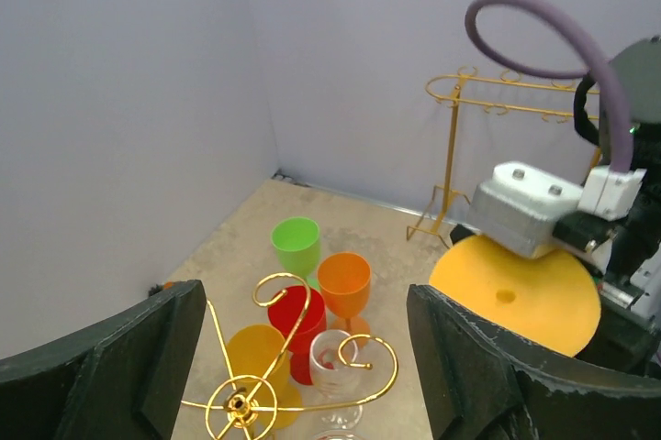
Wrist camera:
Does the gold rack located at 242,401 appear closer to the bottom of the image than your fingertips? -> Yes.
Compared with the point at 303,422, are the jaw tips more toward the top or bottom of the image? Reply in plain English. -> The jaw tips are nearer the top of the image than the point at 303,422.
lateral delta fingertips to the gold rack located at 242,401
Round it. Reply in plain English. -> Around 0.05 m left.
